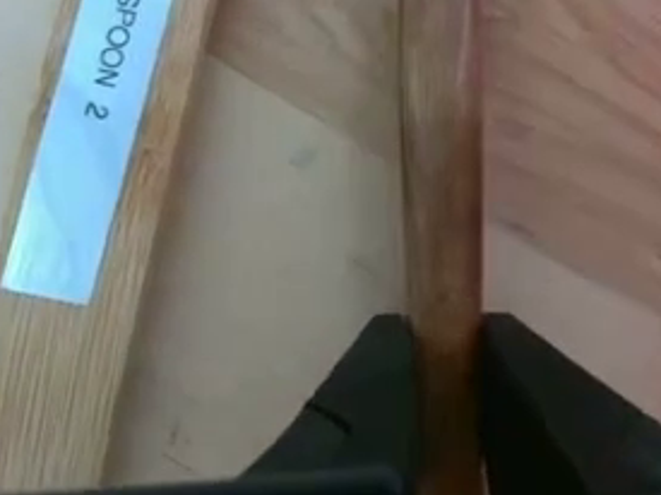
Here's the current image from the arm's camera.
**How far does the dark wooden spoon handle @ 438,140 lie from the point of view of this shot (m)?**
0.100m

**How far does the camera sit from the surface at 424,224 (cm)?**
10.0cm

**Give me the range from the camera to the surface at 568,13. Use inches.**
4.7in

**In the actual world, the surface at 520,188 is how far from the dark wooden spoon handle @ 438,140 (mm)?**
25mm

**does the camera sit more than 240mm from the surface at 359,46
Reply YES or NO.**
NO

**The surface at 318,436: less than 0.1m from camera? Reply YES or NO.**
YES

